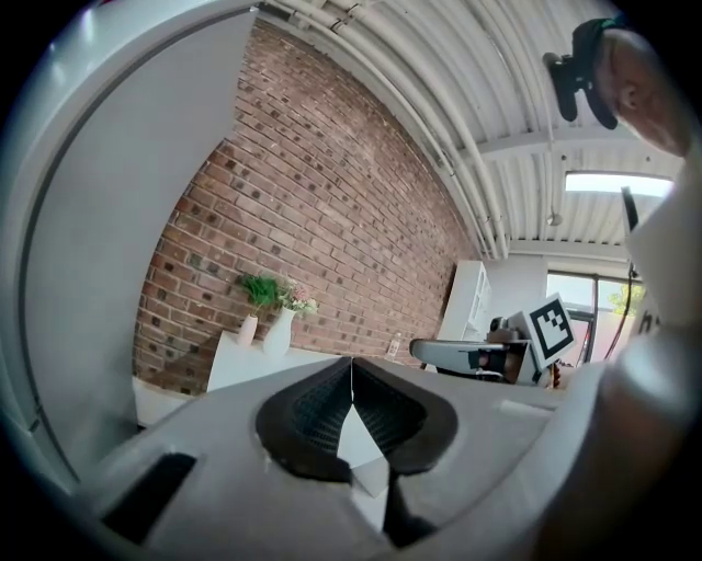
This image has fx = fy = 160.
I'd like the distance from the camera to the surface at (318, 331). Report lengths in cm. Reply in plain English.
It's 86.0 cm away.
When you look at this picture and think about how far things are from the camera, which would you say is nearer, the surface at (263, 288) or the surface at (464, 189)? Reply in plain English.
The surface at (263, 288) is closest.
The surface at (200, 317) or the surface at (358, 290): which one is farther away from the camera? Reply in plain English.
The surface at (358, 290), it's more distant.
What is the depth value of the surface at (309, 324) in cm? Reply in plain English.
The camera is 82.9 cm from the surface at (309, 324).
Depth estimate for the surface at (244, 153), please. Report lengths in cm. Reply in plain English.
The surface at (244, 153) sits about 55.3 cm away.
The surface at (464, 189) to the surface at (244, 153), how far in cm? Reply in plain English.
Best guess: 197.0 cm.
